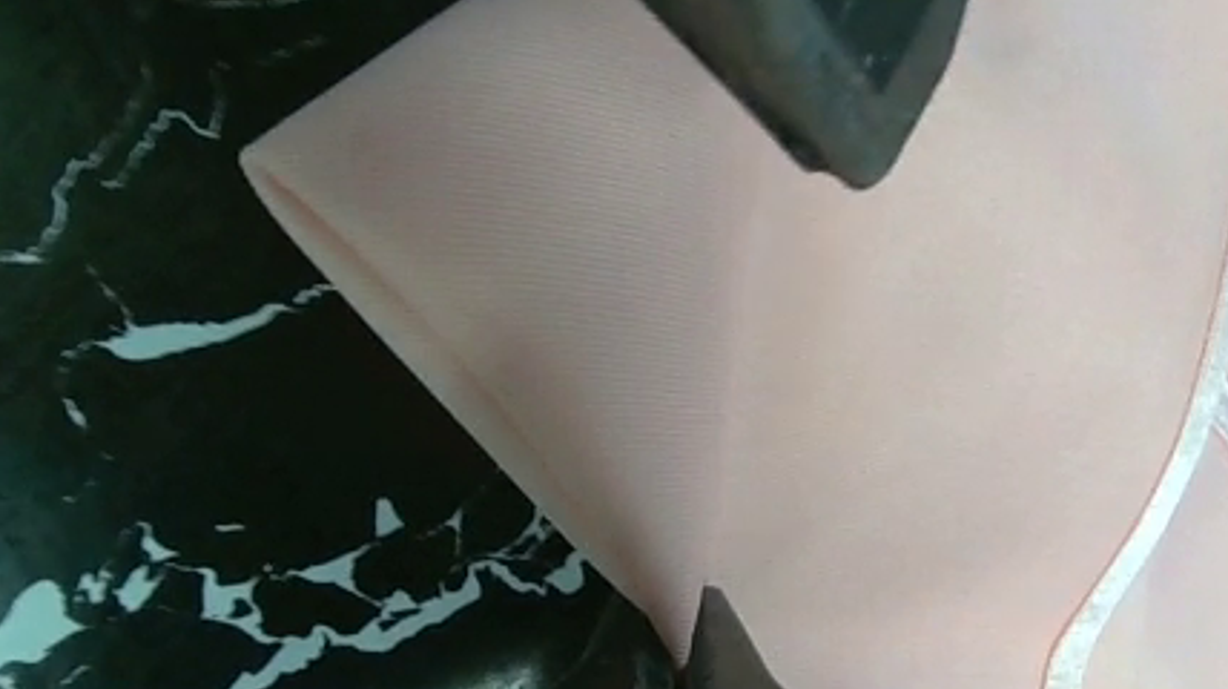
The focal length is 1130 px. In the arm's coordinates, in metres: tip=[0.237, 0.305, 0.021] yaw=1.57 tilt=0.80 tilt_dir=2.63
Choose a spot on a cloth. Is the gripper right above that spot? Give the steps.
Cloth: at (1129, 452)
Where the gripper would land: (644, 587)
Error right in the picture ≈ 0.091 m
Error up in the picture ≈ 0.011 m
Picture right, in the arm's axes = (cos(yaw), sin(yaw)) = (cos(1.57), sin(1.57)) = (0.001, 1.000)
Picture up, in the arm's axes = (-sin(yaw), cos(yaw)) = (-1.000, 0.001)
Move = error right × picture right + error up × picture up = 0.091 × (0.001, 1.000) + 0.011 × (-1.000, 0.001) = (-0.011, 0.091) m
New position = tip + move = (0.237, 0.305) + (-0.011, 0.091) = (0.226, 0.396) m
Distance to move = √((-0.011)² + 0.091²) = 0.092 m
Lined up (within 0.02 m)? 0.092 ≥ 0.02, so no
